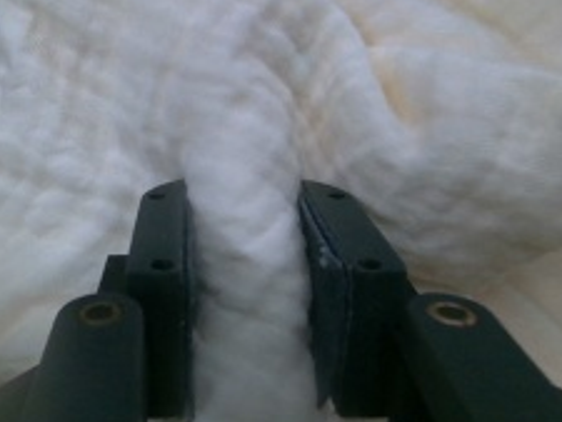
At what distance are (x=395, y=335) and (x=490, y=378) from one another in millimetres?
13

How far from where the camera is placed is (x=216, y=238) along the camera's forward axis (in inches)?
3.42

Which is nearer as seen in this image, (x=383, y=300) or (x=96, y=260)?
(x=383, y=300)

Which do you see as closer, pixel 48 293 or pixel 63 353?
pixel 63 353

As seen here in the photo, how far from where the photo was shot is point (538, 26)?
0.11 metres

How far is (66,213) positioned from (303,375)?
49mm

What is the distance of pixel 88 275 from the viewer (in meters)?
0.09

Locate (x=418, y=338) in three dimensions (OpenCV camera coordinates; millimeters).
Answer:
(15, 15, 67)

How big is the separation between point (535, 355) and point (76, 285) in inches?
3.35

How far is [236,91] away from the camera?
0.10 m

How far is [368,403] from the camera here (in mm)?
74

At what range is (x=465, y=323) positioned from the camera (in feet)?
0.23

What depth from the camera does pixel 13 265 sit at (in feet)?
0.29

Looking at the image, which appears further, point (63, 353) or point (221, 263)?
point (221, 263)

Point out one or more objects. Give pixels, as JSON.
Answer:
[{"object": "cloth", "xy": [266, 133]}]

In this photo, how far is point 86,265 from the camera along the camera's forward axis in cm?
9.1

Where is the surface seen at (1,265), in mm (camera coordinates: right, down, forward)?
(-49, 10, 90)
